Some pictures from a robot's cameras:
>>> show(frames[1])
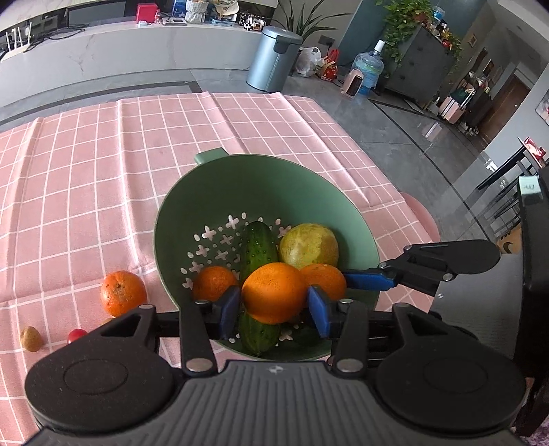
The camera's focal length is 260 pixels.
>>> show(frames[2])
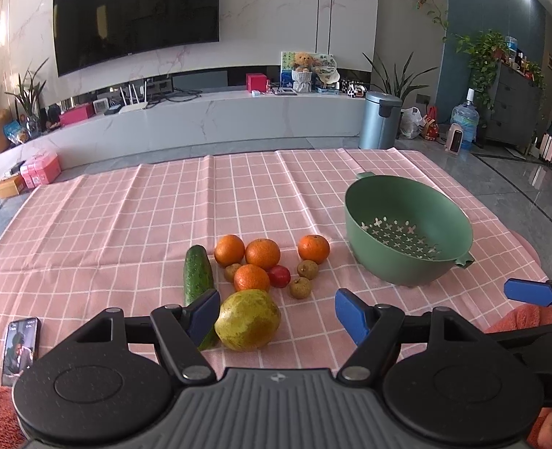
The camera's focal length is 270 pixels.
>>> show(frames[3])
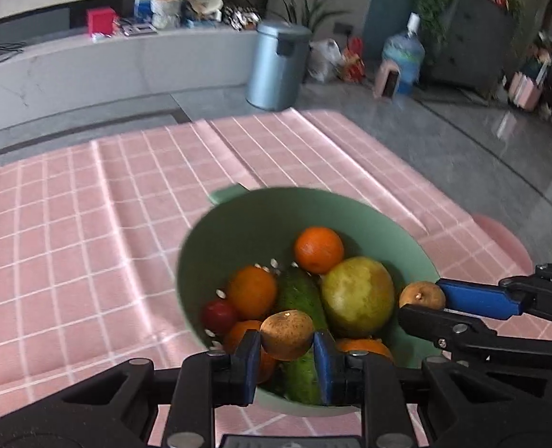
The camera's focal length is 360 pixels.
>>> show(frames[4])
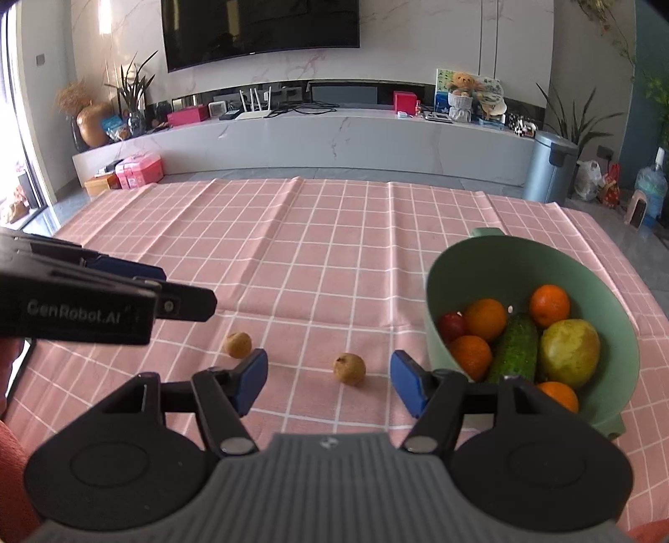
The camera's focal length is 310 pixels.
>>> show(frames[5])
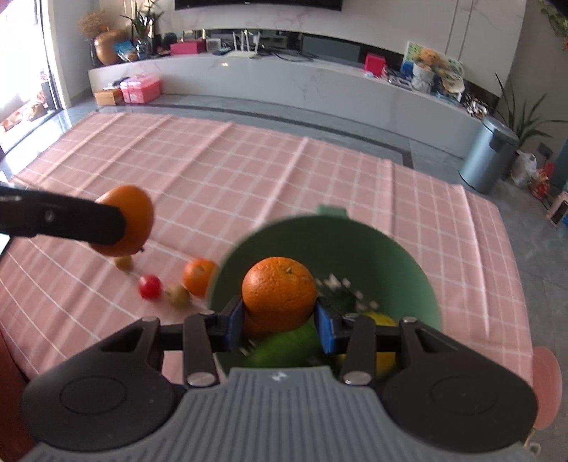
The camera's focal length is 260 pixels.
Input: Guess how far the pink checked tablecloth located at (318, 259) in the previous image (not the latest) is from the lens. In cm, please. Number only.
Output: 37.3
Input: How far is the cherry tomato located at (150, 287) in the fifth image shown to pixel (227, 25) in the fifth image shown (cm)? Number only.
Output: 201.1
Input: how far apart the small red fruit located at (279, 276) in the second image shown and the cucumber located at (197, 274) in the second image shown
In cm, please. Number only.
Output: 9.9
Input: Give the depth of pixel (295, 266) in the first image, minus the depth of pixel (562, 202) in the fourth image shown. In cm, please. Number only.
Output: -100.0
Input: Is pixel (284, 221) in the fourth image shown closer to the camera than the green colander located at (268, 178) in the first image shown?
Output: no
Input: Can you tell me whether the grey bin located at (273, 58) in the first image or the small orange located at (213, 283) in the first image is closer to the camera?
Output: small orange
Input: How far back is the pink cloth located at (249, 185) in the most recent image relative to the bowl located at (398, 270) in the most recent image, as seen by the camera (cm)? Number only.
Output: 16.1
